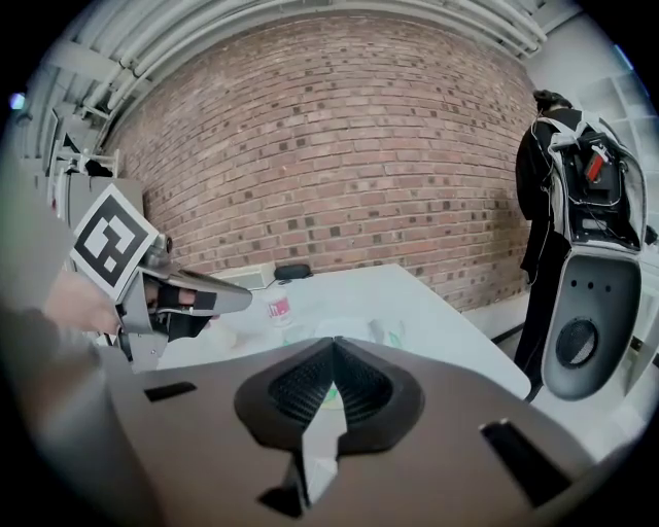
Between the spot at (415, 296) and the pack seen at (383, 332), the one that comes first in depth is the pack seen at (383, 332).
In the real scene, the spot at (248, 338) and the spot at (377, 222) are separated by 604 millimetres, point to point.
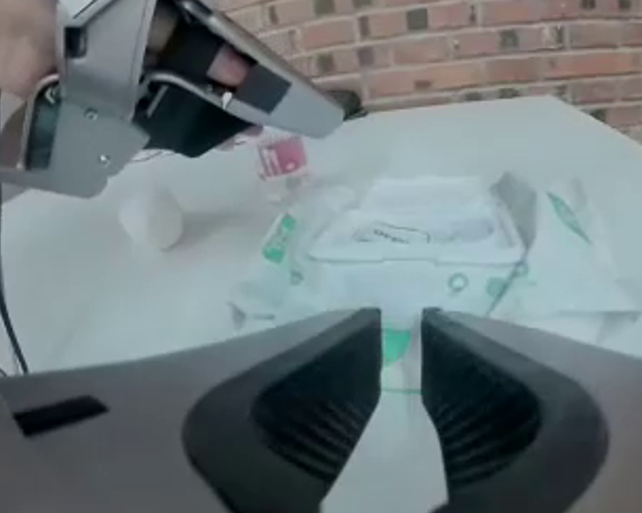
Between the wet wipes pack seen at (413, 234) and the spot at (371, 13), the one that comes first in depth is the wet wipes pack seen at (413, 234).
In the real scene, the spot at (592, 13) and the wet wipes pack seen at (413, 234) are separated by 638 millimetres, point to point.
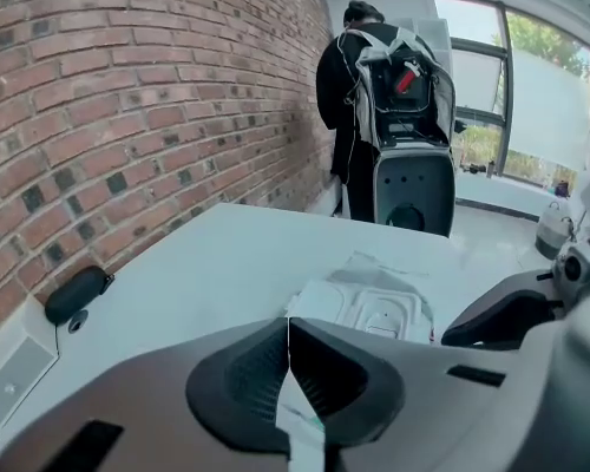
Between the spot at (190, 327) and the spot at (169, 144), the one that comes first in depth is the spot at (190, 327).
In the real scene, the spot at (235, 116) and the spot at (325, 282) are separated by 639 millimetres, point to point.
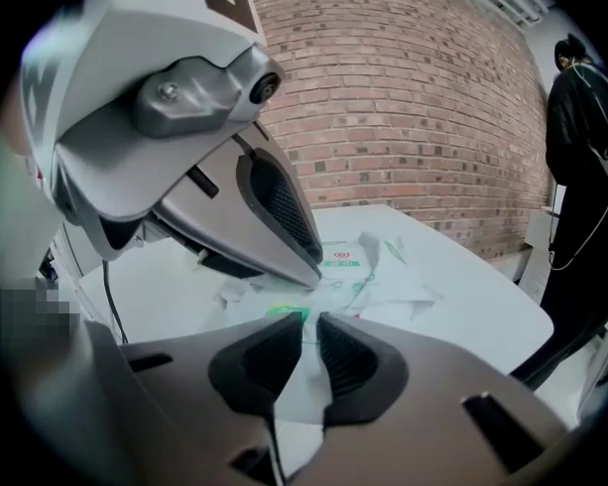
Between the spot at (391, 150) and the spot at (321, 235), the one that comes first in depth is the spot at (321, 235).
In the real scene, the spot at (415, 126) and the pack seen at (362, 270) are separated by 719 millimetres, point to point.
